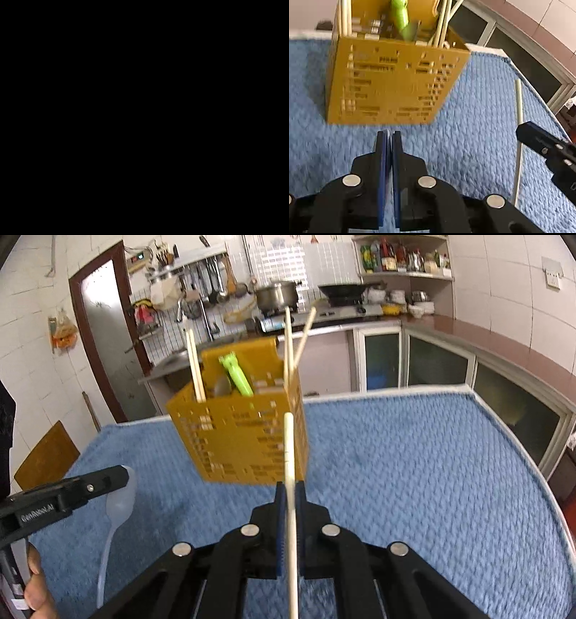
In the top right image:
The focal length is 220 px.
Please determine whether the green utensil at column 400, row 12 is closer to the camera than the spot at column 458, row 24.
[A] Yes
[B] No
Answer:
[A]
Say whether the spot at column 340, row 102 is located less than 120 millimetres from the camera that shot this.
[A] No
[B] Yes
Answer:
[A]
Looking at this photo, what's the depth of the spot at column 363, row 110?
[A] 460 millimetres
[B] 255 millimetres
[C] 141 millimetres
[D] 78 millimetres
Answer:
[B]
Depth reading at the spot at column 452, row 120?
[A] 355 millimetres
[B] 171 millimetres
Answer:
[A]
Assess if the spot at column 510, row 109 is at a larger distance from the camera than the spot at column 432, row 214.
[A] No
[B] Yes
Answer:
[B]
distance from camera to the spot at column 507, row 87?
[A] 515 millimetres
[B] 1420 millimetres
[C] 855 millimetres
[D] 2359 millimetres
Answer:
[A]
So how far is the spot at column 510, row 109 from the green utensil at column 400, row 12?
[A] 118 millimetres
[B] 71 millimetres
[C] 194 millimetres
[D] 321 millimetres
Answer:
[D]
